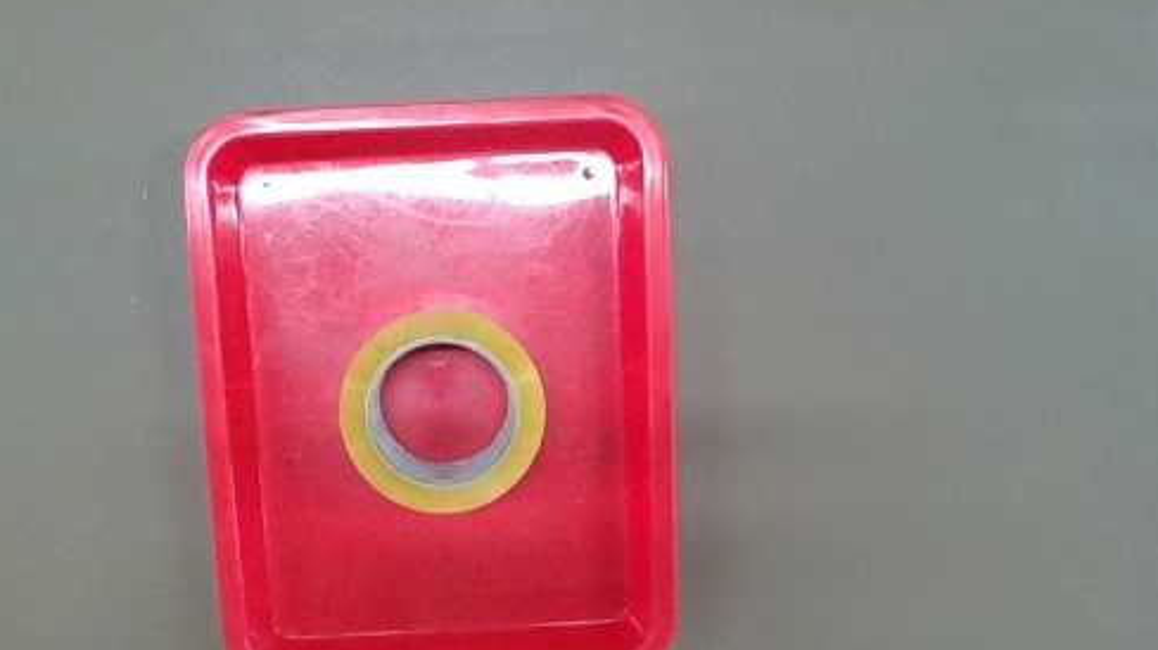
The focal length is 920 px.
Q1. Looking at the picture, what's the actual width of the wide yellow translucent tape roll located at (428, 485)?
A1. approx. 11.1cm

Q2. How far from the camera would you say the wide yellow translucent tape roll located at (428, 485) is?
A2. approx. 50.5cm

